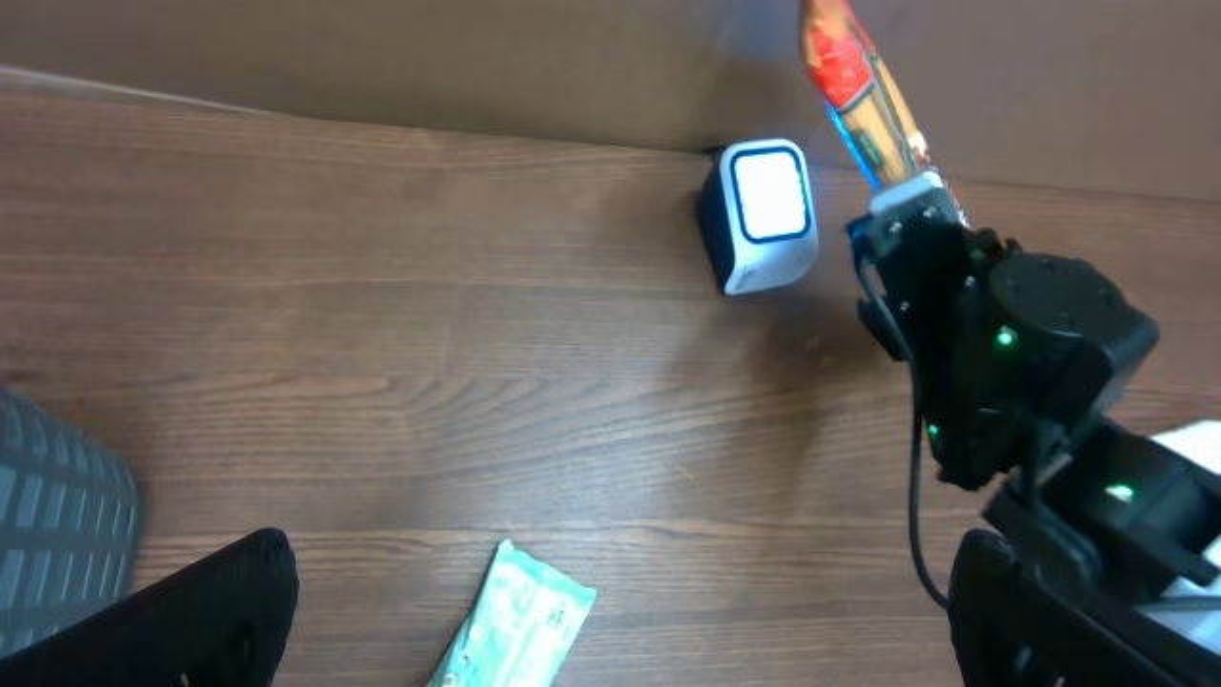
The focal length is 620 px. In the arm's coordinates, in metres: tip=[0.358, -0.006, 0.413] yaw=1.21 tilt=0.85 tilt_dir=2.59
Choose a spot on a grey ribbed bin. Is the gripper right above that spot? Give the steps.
Grey ribbed bin: at (69, 499)
Spot straight below the gripper: (491, 581)
Gap right in the picture ~ -0.240 m
Gap up in the picture ~ 0.038 m
Picture right, in the arm's axes = (cos(yaw), sin(yaw)) = (cos(1.21), sin(1.21)) = (0.353, 0.936)
Picture up, in the arm's axes = (-sin(yaw), cos(yaw)) = (-0.936, 0.353)
Move = gap right * picture right + gap up * picture up = -0.240 * (0.353, 0.936) + 0.038 * (-0.936, 0.353) = (-0.120, -0.211) m
New position = tip + move = (0.358, -0.006) + (-0.120, -0.211) = (0.238, -0.217) m
Distance to move = sqrt((-0.120)**2 + (-0.211)**2) = 0.243 m
Lined up (within 0.02 m)? 0.243 >= 0.02, so no
